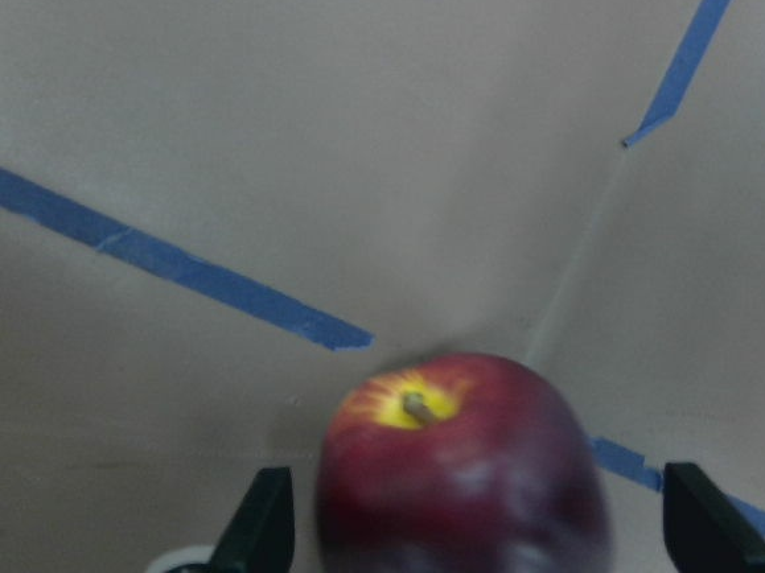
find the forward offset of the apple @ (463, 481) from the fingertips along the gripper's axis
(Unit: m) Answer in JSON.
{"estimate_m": 0.005}
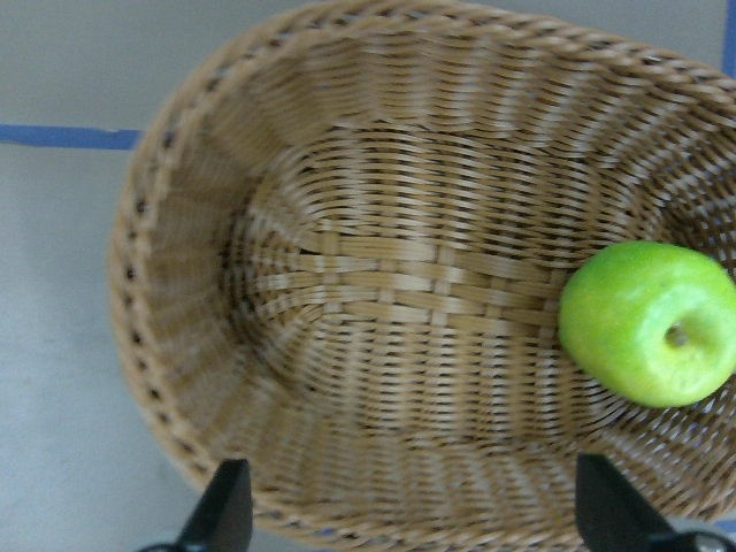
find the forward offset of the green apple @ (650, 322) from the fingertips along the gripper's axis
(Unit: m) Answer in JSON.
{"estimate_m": 0.088}
